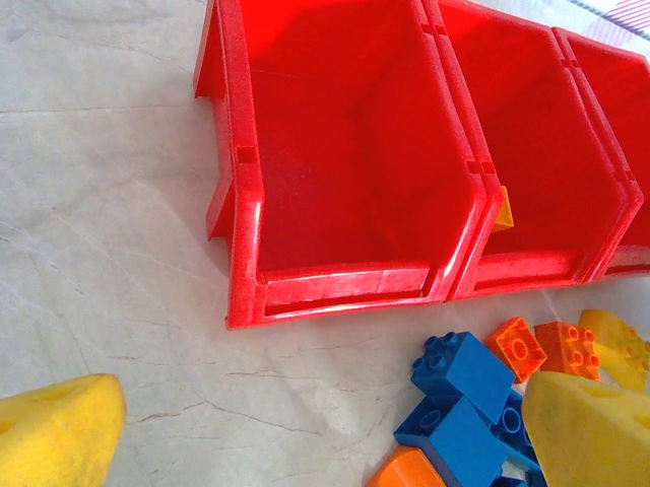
Which direction, left or right, must x grow across the image so that the orange curved lego at column 407, row 467 gets a larger x than the small orange brick at column 513, row 344?
left
Seen from the camera, does reaching the orange curved lego at column 407, row 467 from its right put the hand between the small orange brick at column 513, row 344 and the orange curved lego at column 407, row 467?
yes
